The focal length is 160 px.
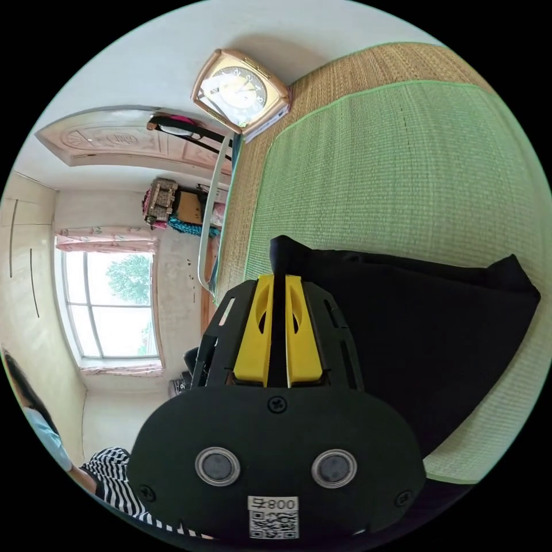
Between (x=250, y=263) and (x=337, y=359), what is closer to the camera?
(x=337, y=359)

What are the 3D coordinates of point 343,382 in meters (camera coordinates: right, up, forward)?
(0.029, -0.041, 0.054)

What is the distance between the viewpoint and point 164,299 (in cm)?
243.5

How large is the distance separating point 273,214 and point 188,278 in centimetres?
265.7

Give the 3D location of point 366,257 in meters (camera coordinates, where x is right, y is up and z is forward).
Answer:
(0.137, 0.036, 0.211)

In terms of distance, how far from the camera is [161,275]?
2313mm

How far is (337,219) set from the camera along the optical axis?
27.1cm

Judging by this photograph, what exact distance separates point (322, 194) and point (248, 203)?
13.15 inches

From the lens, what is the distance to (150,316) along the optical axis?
2.48m

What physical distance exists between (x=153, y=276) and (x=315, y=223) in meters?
2.83

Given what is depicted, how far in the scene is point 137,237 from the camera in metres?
1.88

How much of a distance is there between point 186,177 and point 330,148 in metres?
1.82

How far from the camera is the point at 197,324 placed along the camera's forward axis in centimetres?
292.2

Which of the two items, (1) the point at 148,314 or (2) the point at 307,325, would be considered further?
(1) the point at 148,314

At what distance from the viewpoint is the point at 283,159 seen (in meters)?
0.39

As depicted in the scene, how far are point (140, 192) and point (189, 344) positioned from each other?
2.92 meters

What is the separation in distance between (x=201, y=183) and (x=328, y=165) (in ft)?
6.05

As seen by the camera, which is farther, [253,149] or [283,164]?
[253,149]

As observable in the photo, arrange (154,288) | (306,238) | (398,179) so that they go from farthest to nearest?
(154,288), (306,238), (398,179)

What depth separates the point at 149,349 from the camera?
2568 mm

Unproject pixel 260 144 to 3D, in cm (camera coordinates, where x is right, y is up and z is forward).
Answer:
(-5.2, 54.2, 49.2)

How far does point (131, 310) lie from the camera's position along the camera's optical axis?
2.25 meters

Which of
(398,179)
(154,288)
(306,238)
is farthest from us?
(154,288)
